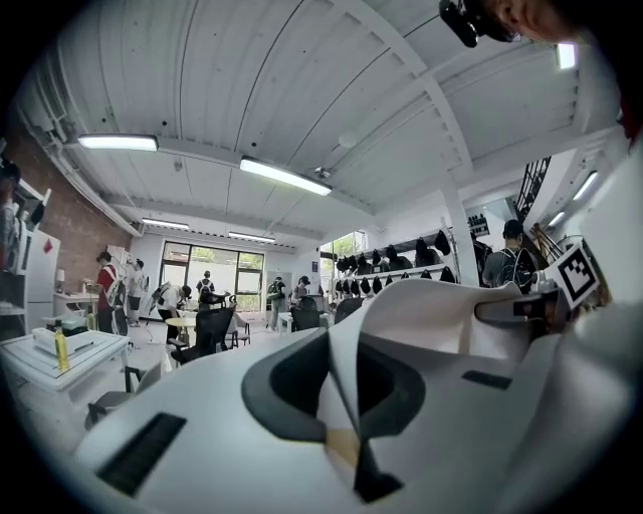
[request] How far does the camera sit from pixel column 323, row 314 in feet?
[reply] 8.7
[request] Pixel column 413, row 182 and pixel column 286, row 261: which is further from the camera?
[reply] pixel column 286, row 261
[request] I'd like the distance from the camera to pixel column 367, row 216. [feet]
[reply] 10.0
